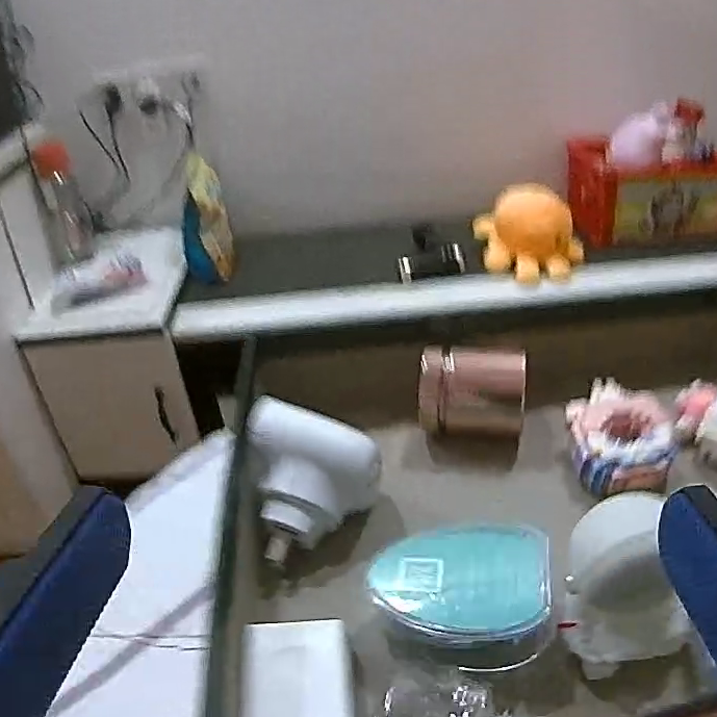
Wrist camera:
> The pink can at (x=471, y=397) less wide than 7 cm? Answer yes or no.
Yes.
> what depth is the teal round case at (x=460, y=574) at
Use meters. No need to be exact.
The teal round case at (x=460, y=574) sits about 0.22 m away.
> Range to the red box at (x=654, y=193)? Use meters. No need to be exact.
1.15 m from the camera.
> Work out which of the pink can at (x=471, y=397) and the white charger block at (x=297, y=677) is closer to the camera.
The white charger block, it seems.
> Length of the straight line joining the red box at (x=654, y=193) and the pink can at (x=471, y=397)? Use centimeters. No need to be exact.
Somewhere around 100 cm.
